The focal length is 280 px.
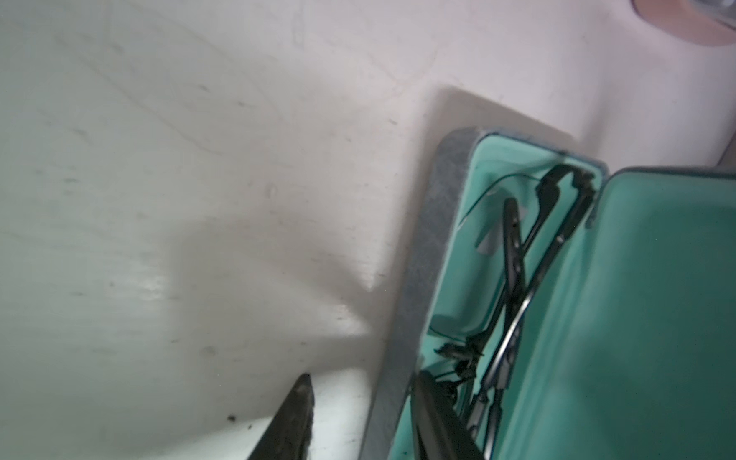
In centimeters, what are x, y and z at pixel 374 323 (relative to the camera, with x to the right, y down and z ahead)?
(0.2, 3.1, 10.0)

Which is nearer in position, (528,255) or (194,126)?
(194,126)

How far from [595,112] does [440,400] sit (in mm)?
114

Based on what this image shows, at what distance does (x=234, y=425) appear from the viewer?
0.301 feet

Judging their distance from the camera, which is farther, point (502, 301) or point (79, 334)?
point (502, 301)

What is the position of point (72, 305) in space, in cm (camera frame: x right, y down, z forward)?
(-7.1, 1.7, 6.7)

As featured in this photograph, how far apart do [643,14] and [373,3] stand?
0.105 metres

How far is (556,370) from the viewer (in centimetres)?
11.0

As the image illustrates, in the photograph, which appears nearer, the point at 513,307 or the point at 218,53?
the point at 218,53

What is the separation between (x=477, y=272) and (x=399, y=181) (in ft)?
0.138

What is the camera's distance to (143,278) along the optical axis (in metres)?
0.071

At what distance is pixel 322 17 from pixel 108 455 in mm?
127

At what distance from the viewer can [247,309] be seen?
0.083 meters

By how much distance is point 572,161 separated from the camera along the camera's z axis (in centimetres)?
9.5

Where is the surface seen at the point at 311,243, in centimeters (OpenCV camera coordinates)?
(-1.7, 0.4, 8.4)

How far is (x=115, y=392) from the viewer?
76 millimetres

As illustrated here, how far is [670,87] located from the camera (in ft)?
0.390

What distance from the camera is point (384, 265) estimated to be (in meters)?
0.095

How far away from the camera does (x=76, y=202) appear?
0.062 m

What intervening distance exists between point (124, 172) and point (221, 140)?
22mm
